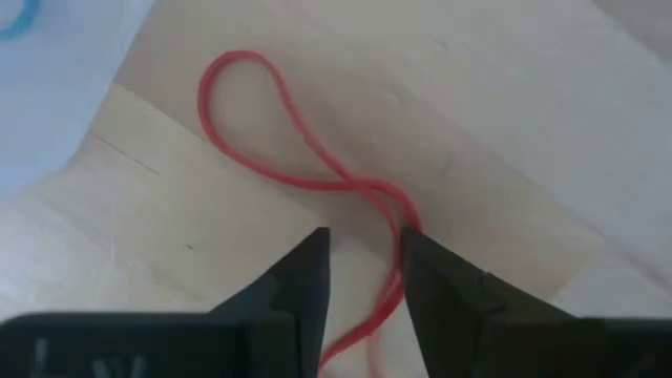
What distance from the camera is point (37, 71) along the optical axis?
89 mm

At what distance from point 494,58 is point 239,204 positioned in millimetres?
79

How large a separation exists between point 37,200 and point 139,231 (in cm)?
2.9

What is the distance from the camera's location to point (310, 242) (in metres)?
0.09

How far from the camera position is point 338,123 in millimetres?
93

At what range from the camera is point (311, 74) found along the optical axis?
0.09m

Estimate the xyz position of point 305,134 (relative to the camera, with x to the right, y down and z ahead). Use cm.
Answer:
(-0.8, -1.5, 9.4)

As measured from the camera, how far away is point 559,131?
94 mm

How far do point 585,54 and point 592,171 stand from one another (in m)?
0.03

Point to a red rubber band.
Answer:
(263,125)

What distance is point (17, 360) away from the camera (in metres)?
0.04

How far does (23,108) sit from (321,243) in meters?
0.09

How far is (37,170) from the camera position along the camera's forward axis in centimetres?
9.5

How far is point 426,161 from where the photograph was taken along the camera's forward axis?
0.10 m

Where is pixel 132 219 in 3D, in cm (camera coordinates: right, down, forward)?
(-5.6, 0.9, 9.5)
